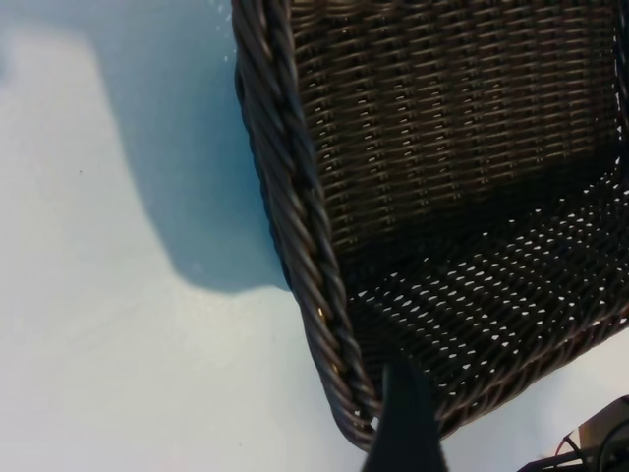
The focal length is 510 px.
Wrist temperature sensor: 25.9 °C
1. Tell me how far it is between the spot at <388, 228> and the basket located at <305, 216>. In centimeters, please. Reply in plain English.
I get 10.4 cm.
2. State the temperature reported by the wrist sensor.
The wrist sensor reports 25.9 °C.
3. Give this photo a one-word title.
Basket
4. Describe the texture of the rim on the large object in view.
The rim has a twisted, rope-like braid.
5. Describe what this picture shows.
A dark brown woven basket, seen from close above, sits on a pale surface and casts a bluish shadow to its left.
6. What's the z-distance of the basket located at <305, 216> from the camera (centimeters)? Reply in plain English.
I'd estimate 14.7 cm.
